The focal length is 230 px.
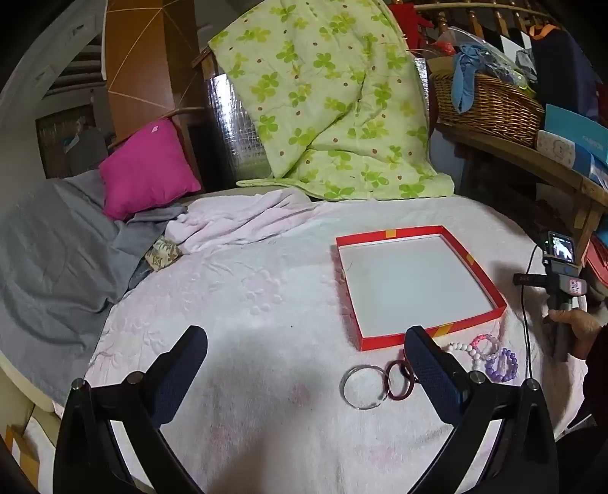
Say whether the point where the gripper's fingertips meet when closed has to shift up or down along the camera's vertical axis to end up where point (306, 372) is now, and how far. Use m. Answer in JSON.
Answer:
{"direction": "down", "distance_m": 0.118}

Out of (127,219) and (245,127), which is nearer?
(127,219)

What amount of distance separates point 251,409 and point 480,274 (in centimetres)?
44.8

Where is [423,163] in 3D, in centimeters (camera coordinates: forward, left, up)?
(85.5, -51.9, 42.3)

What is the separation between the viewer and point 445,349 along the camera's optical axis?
0.274m

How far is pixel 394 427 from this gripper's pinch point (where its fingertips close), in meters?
0.212

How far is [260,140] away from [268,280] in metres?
0.783

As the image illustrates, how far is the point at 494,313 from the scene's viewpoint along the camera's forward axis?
27.7 centimetres

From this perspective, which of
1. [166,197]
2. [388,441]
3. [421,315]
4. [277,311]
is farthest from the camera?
[166,197]

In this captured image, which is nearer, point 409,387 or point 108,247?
point 409,387

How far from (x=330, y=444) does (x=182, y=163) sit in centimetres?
90.4

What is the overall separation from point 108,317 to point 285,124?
92.9 cm

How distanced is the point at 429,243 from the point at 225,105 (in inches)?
40.40

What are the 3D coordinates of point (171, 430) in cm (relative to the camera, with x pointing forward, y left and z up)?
(22.6, 18.8, -24.2)

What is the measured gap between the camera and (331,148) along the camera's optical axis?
86.1 centimetres

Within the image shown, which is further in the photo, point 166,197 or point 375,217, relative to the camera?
point 166,197

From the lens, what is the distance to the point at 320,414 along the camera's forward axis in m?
0.243

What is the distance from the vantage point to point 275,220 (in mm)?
649

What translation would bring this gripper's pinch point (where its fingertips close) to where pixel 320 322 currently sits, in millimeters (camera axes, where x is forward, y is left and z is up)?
(236, -28, -65)

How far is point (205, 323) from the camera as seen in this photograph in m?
0.390

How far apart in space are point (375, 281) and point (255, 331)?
0.229 meters

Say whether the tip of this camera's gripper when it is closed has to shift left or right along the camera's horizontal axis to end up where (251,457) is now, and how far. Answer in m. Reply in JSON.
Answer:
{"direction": "left", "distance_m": 0.063}

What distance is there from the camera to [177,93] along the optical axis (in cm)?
67.8

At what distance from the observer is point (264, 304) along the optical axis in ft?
1.354

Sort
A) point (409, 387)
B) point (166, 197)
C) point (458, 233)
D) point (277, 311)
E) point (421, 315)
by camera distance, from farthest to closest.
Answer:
point (166, 197) → point (458, 233) → point (277, 311) → point (421, 315) → point (409, 387)

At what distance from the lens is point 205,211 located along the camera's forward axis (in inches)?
27.14

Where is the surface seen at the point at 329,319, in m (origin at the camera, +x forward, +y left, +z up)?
(0.369, -0.042, -0.095)
